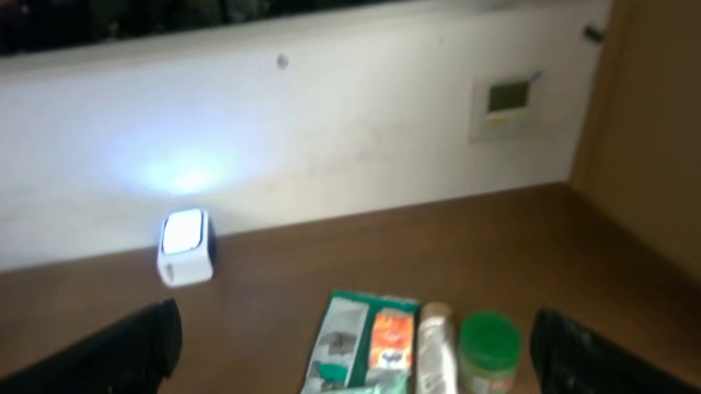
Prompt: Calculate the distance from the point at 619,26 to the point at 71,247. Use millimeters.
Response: approx 1126 millimeters

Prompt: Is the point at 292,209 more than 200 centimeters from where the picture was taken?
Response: no

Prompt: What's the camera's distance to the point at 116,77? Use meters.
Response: It's about 0.574 meters away.

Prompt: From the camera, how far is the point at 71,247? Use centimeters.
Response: Maybe 73.8 centimeters.

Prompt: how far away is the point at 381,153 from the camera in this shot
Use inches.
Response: Somewhere near 27.8 inches.

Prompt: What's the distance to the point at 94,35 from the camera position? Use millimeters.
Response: 548 millimeters.

